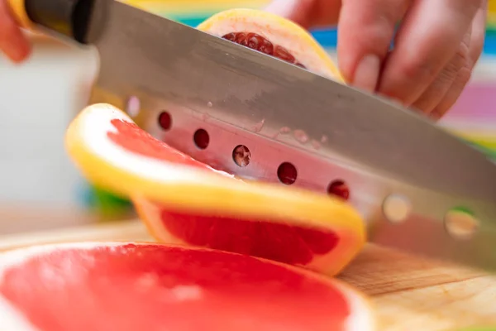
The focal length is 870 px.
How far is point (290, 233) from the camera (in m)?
0.292
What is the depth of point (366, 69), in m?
0.300
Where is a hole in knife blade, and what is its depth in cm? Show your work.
Position in the image: (460, 223)
Endpoints: (445, 215), (475, 232)
Size in the image = √((475 - 445)² + (232 - 215)²) = 34 px
True size ≈ 1.1 cm
Distance from the camera = focal length · true size / size in the image = 870 · 1.1 / 34 = 28.1 cm
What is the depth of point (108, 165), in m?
0.256
